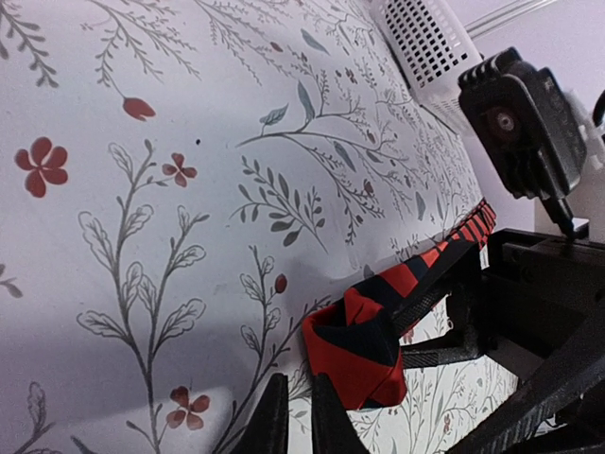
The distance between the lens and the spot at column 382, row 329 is 0.108 metres.
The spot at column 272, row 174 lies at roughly 0.137 metres from the camera.
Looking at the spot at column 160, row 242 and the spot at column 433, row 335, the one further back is the spot at column 433, row 335.
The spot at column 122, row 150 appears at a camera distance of 0.088 metres.
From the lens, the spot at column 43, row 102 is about 0.070 metres away.
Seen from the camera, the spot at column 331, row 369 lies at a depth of 0.109 metres.
